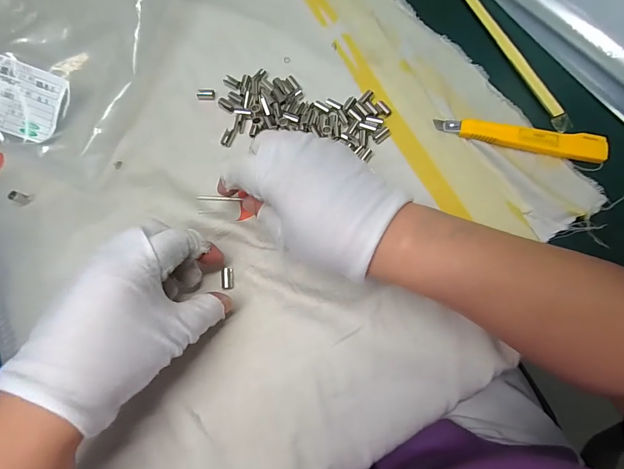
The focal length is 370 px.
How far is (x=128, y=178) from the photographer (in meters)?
0.312

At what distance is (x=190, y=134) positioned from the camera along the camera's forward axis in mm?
322

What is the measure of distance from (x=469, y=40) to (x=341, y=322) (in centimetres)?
27.4

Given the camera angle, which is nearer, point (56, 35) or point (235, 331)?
point (235, 331)

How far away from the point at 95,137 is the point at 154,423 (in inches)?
8.93

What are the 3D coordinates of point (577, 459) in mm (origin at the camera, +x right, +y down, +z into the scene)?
(264, 222, 365)

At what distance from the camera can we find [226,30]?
13.50 inches

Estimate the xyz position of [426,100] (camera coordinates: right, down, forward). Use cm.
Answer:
(10.1, -11.7, 31.0)

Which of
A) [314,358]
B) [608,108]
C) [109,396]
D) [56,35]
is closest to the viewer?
[109,396]

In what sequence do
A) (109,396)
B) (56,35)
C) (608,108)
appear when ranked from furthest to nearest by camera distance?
(56,35) > (608,108) > (109,396)

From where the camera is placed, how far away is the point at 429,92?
31.3 cm

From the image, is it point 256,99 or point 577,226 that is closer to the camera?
point 577,226

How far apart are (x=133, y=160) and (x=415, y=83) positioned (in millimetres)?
253

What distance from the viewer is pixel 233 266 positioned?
0.943 feet

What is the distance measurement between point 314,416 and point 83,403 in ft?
0.443

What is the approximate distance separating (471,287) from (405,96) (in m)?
0.184

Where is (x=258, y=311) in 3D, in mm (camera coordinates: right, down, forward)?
(-38, 55, 275)

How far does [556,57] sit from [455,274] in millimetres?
253

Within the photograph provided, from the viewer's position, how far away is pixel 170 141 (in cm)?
32.1

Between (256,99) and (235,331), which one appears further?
(256,99)

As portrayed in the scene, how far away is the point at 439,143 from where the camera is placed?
296 millimetres

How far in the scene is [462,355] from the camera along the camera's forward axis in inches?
10.02

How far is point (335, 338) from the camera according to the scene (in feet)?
0.863
